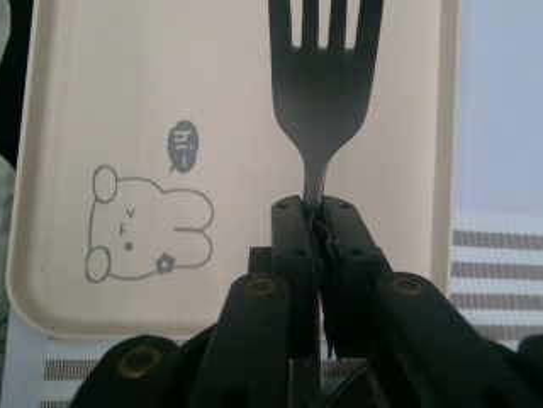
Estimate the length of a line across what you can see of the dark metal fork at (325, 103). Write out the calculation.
True span ≈ 2.6 cm
Edge pixels: (274, 103), (369, 103)
Span in pixels = 369 - 274 = 95 px
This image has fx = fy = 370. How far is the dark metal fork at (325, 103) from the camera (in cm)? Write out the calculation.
Distance from the camera = focal length × true span / span in pixels = 370 × 2.6 / 95 = 10.1 cm
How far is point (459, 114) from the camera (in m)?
0.271
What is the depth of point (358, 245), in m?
0.082
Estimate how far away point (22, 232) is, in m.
0.202
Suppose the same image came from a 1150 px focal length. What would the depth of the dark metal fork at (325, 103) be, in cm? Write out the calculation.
Distance from the camera = focal length × true span / span in pixels = 1150 × 2.6 / 95 = 31.5 cm
